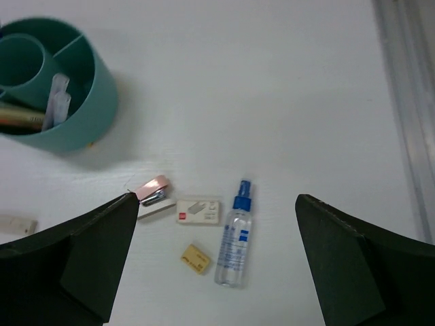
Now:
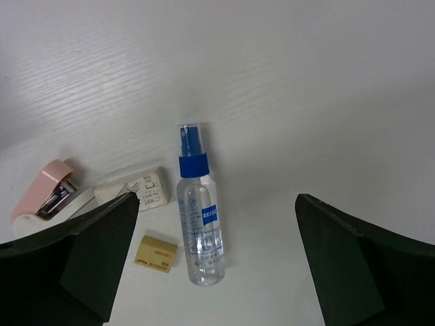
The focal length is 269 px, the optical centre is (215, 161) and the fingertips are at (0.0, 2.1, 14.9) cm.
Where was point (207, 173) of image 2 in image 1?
[248, 211]
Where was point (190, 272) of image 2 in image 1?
[216, 276]
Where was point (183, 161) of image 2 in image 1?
[237, 199]
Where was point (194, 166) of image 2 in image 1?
[242, 203]
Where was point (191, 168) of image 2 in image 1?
[240, 204]
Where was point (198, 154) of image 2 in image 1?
[246, 197]
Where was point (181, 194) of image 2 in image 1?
[228, 221]
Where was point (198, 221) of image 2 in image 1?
[232, 244]
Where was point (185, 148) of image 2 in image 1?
[240, 192]
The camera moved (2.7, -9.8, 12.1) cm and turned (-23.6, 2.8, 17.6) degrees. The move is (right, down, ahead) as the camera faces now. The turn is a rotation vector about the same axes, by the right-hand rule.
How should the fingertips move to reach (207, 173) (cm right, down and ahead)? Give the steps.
Match in image 1: (248, 211)
Lens distortion: small
Corrected for the turn = (248, 211) rotated by (23.6, -2.8, -17.6) degrees = (232, 90)
Shift in y = 90 - 173 = -83 px
Pixels from centre = 90 - 161 = -71 px
Depth = (focal length × move down - pixels from centre × move ahead) / shift = (269 × (-9.8) - (-71) × 12.1) / (-83) = (-2636.2 - (-859.1)) / (-83) = -1777.1 / (-83) = 21.4 cm
Right of the camera = (x - centre x) × depth / focal length = (207 - 215) × 21.4 / 269 = -0.6 cm
Down from the camera = (y - centre y) × depth / focal length = (173 - 161) × 21.4 / 269 = 1.0 cm
From the fingertips = (right, down, depth) - fingertips = (-0.6, 1.0, 21.4) - (0.0, 2.1, 14.9) = (-0.6, -1.1, 6.5) cm
Between the fingers? no
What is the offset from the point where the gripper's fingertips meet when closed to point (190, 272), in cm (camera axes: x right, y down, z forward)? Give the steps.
Match in image 1: (216, 276)
Lens distortion: small
Corrected for the turn = (216, 276) rotated by (23.6, -2.8, -17.6) degrees = (219, 157)
Shift in y = 157 - 272 = -115 px
Pixels from centre = 157 - 161 = -4 px
Depth = (focal length × move down - pixels from centre × move ahead) / shift = (269 × (-9.8) - (-4) × 12.1) / (-115) = (-2636.2 - (-48.4)) / (-115) = -2587.8 / (-115) = 22.5 cm
Right of the camera = (x - centre x) × depth / focal length = (190 - 215) × 22.5 / 269 = -2.1 cm
Down from the camera = (y - centre y) × depth / focal length = (272 - 161) × 22.5 / 269 = 9.3 cm
From the fingertips = (right, down, depth) - fingertips = (-2.1, 9.3, 22.5) - (0.0, 2.1, 14.9) = (-2.1, 7.2, 7.6) cm
Between the fingers? no
